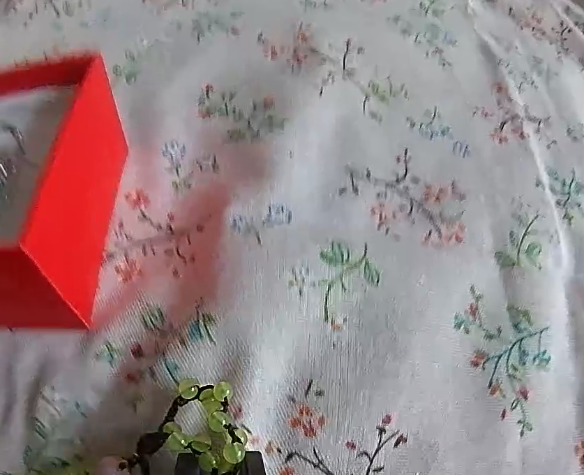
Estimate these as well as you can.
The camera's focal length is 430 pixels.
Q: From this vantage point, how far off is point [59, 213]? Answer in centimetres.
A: About 11.5cm
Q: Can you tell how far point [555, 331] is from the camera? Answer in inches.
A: About 6.0in
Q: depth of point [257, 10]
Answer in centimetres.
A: About 24.7cm
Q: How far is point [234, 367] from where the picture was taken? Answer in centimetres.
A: About 12.9cm
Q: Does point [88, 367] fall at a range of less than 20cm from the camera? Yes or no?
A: Yes
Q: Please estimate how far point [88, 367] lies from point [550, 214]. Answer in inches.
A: About 8.4in
